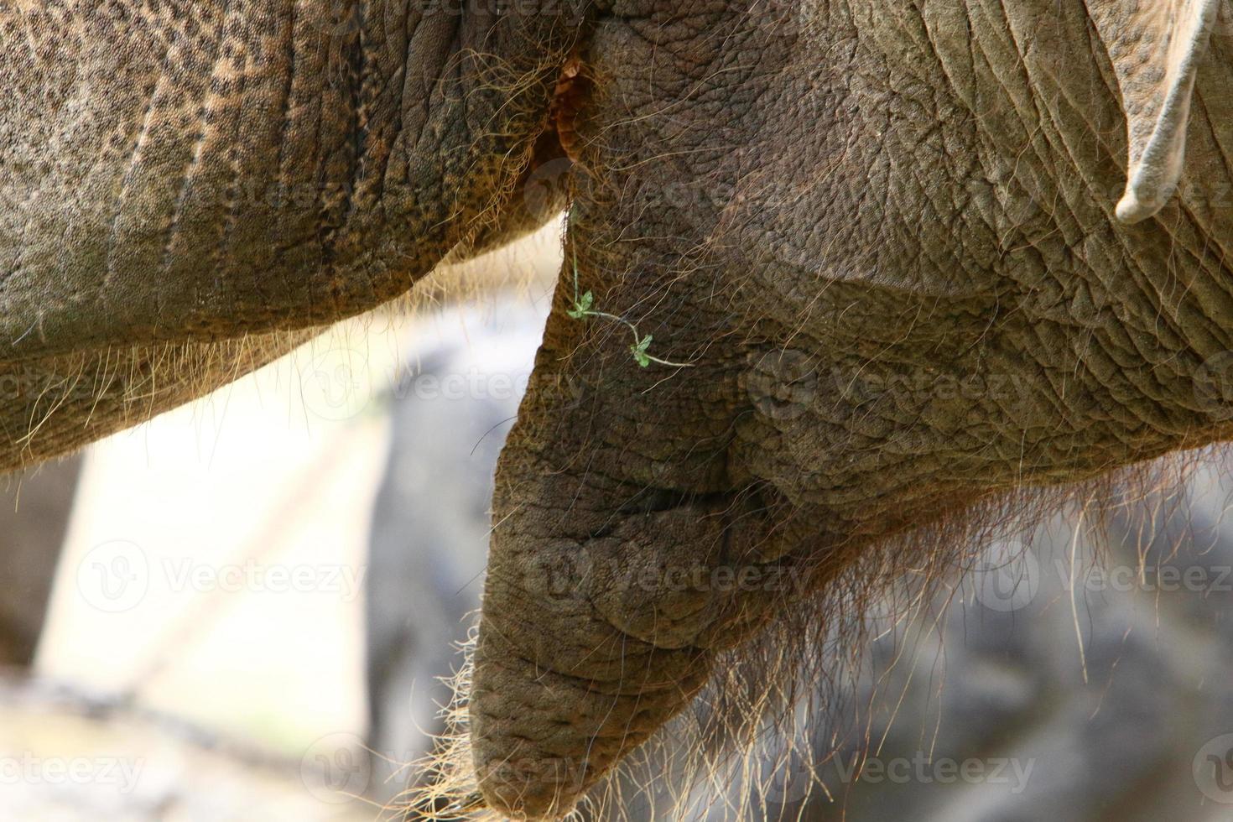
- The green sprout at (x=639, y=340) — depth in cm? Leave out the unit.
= 95.1
